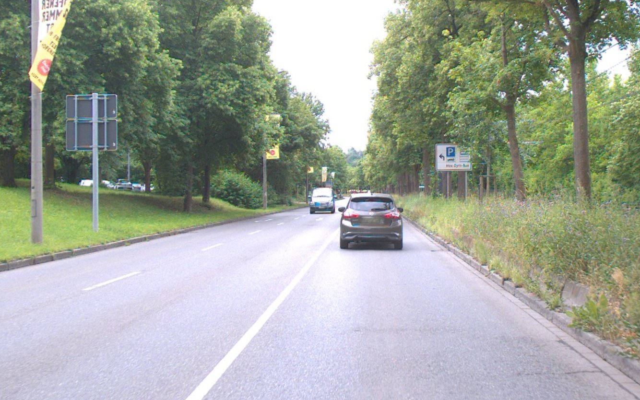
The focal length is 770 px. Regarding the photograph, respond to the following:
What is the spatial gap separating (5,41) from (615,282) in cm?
2966

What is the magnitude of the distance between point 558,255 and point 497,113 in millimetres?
15107

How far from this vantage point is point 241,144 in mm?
49221

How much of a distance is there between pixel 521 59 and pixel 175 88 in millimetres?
25768

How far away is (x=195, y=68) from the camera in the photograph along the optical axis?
147ft

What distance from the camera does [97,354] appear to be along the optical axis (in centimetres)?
753

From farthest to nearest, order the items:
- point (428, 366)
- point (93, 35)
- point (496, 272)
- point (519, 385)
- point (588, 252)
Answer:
point (93, 35) → point (496, 272) → point (588, 252) → point (428, 366) → point (519, 385)

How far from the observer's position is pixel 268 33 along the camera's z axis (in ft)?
150

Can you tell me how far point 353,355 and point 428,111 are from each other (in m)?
29.6

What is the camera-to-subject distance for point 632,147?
57105 mm

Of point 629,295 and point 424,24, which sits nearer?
point 629,295

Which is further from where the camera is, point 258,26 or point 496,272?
point 258,26

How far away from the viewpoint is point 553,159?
2979 inches

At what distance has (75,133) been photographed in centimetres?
2716

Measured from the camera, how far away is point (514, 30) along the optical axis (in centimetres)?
2396

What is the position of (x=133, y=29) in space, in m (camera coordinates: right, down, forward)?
(-8.05, -7.01, 34.18)

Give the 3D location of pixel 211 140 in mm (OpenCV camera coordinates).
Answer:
(-6720, -3551, 49050)

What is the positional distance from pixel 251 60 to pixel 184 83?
4175 mm

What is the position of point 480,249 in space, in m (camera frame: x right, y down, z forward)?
(3.28, 0.97, 15.63)

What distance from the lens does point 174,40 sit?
147ft

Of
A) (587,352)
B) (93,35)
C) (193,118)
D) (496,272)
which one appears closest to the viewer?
(587,352)

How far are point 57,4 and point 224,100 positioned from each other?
22199mm

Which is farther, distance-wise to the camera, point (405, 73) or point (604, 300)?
point (405, 73)
